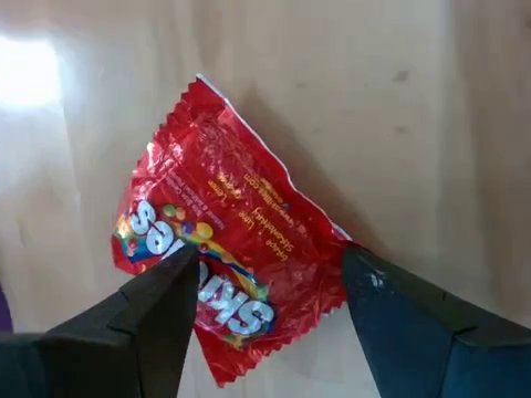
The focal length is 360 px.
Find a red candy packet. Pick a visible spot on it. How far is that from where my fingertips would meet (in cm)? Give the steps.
Where the fingertips would meet: pixel (275, 264), depth ≈ 11.0 cm
Red candy packet: pixel (214, 198), depth ≈ 10.5 cm
Ahead = object depth - fingertip depth = 10.5 - 11.0 = -0.5 cm
Right of the fingertips ≈ -1.8 cm
Down from the fingertips ≈ -2.0 cm
Straight-line distance = √(ahead² + right² + down²) = √((-0.5)² + (-1.8)² + (-2.0)²) = 2.7 cm
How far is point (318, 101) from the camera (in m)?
0.104
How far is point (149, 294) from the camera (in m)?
0.072
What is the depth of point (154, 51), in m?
0.120
